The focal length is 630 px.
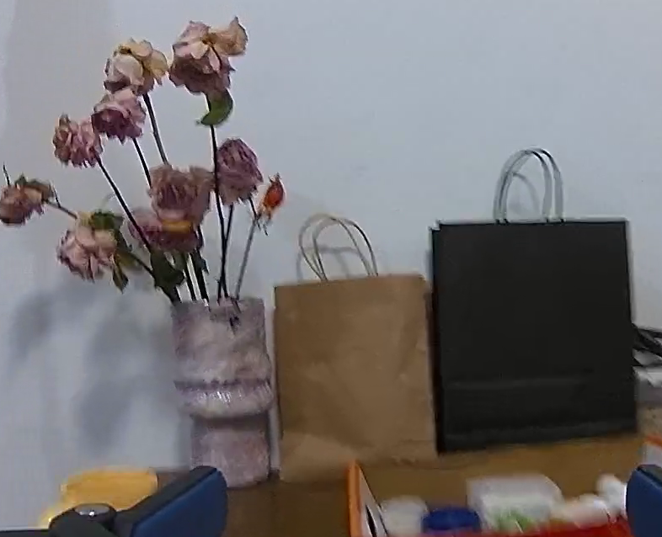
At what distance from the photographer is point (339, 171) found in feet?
2.924

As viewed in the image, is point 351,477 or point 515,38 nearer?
point 351,477

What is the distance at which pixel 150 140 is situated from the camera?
3.024 ft

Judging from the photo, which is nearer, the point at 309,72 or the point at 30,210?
the point at 30,210

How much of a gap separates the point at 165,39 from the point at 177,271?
0.400 meters

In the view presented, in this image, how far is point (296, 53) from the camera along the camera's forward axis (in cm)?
90.7

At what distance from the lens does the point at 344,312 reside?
830 millimetres

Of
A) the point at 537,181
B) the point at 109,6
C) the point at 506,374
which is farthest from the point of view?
the point at 109,6

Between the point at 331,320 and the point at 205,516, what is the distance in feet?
2.325

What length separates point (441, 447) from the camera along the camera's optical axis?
0.763m

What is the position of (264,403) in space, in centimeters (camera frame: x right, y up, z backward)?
(-8.9, -17.2, -79.7)

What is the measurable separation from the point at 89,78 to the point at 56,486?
65.3cm

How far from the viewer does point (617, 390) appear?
729 mm

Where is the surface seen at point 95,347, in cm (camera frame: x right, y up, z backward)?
(-36.6, -11.4, -91.9)

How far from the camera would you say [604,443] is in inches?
24.01

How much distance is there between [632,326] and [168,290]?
59.6 cm

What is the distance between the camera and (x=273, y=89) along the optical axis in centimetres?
90.8

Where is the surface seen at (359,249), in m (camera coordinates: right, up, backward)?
(0.039, 0.027, -0.882)

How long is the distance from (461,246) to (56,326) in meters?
0.629

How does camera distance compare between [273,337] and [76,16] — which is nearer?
[273,337]

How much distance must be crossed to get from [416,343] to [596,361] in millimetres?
233

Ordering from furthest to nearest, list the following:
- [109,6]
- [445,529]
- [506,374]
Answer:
[109,6] > [506,374] > [445,529]

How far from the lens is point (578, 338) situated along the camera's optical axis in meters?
0.740
